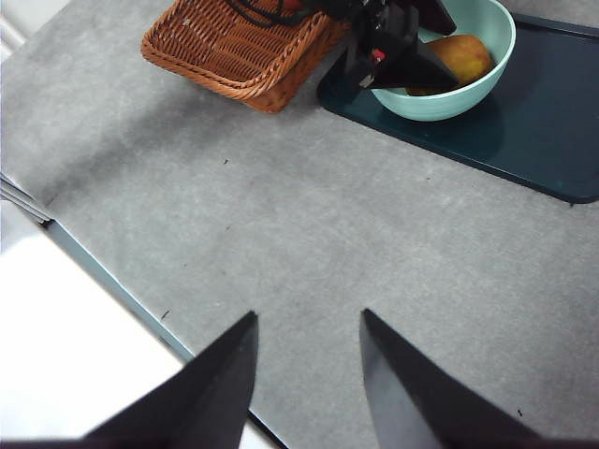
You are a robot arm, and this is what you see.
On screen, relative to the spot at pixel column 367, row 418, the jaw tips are higher.
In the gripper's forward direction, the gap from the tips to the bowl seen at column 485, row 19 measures 10.8 in.
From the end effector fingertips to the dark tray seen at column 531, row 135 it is 11.5 in.
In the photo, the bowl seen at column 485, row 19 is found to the right of the gripper.
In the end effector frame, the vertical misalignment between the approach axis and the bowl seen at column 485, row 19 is 4.0 in up.
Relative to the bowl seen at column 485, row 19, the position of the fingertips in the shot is lower.
